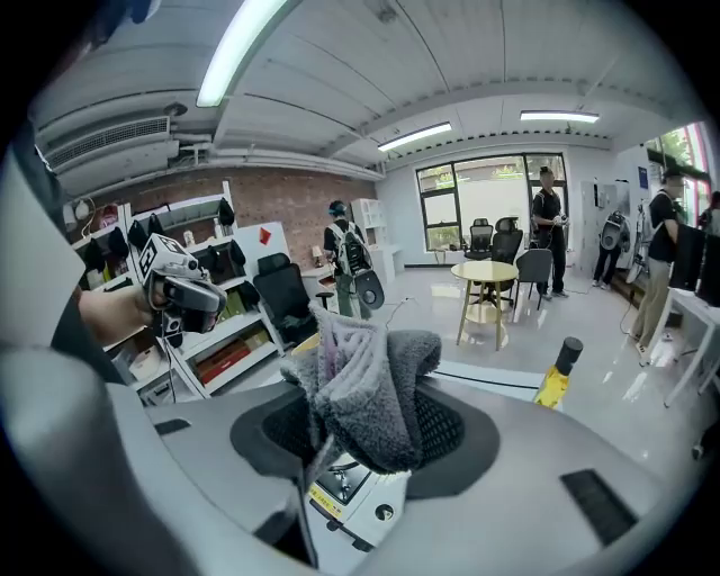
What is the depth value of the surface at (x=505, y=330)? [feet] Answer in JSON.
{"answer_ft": 5.2}
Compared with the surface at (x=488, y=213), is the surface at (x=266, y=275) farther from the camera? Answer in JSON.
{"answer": false}
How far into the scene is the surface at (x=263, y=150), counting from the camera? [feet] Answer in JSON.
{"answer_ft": 5.6}
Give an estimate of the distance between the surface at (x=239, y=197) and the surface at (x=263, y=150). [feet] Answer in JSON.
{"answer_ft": 2.4}
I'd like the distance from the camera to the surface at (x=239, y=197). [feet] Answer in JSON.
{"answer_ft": 6.3}
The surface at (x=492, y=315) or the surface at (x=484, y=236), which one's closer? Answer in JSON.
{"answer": "surface at (x=492, y=315)"}
